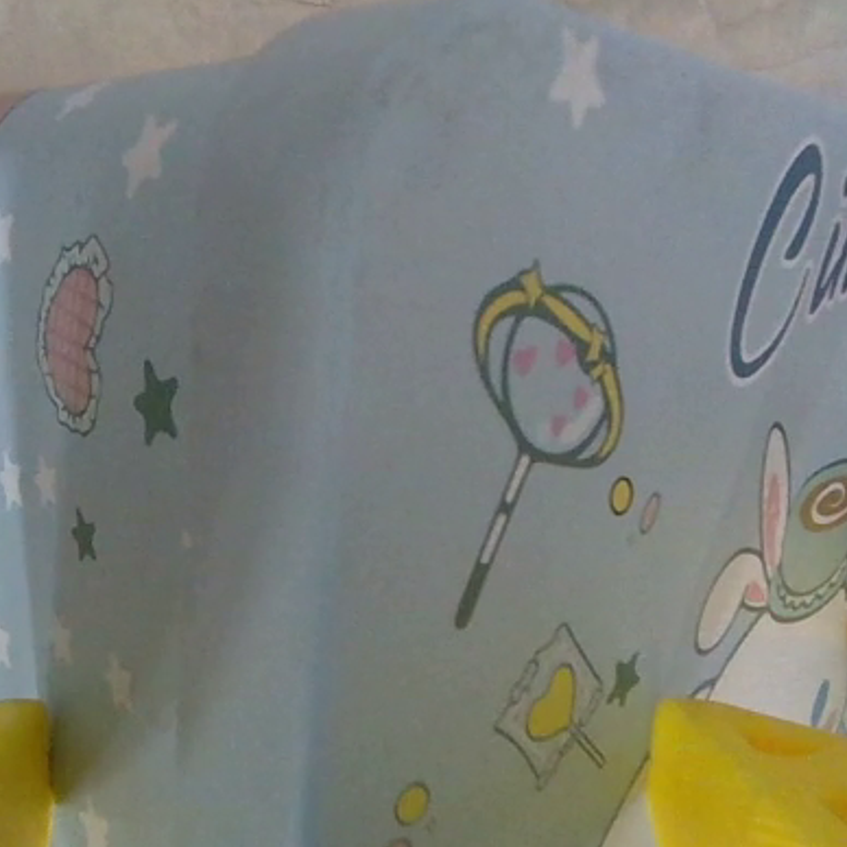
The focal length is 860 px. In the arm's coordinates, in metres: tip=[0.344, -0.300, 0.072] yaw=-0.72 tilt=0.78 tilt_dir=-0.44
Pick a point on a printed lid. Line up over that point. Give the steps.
Printed lid: pixel (315, 442)
Where the gripper would land: (352, 746)
Gap right in the picture ≈ -0.017 m
Gap up in the picture ≈ 0.041 m
Picture right, in the arm's axes = (cos(yaw), sin(yaw)) = (cos(-0.72), sin(-0.72)) = (0.752, -0.659)
Picture up, in the arm's axes = (-sin(yaw), cos(yaw)) = (0.659, 0.752)
Move = gap right × picture right + gap up × picture up = -0.017 × (0.752, -0.659) + 0.041 × (0.659, 0.752) = (0.014, 0.042) m
New position = tip + move = (0.344, -0.300) + (0.014, 0.042) = (0.358, -0.258) m
Length of the move = √(0.014² + 0.042²) = 0.044 m
Lined up before moving (within 0.02 m)? 0.044 ≥ 0.02, so no
